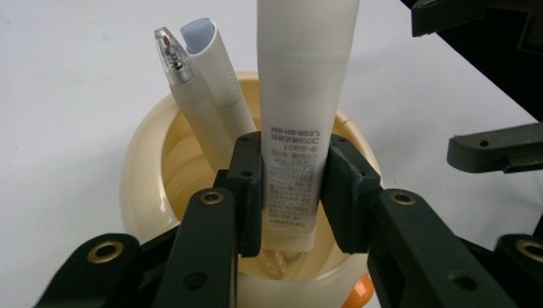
Depth-wise, the point at (x=473, y=232) exceeds the point at (x=470, y=163) by 0.13 meters.
The point at (x=322, y=177) has a depth from the camera of 0.09 meters.
The z-distance from the camera to the point at (x=255, y=140) is 0.09 meters.
The picture puts the point at (x=356, y=158) at a depth of 0.08 meters.
From where the picture was taken, the point at (x=252, y=139) is about 0.09 meters away.
The picture puts the point at (x=277, y=113) at a depth of 0.08 meters.
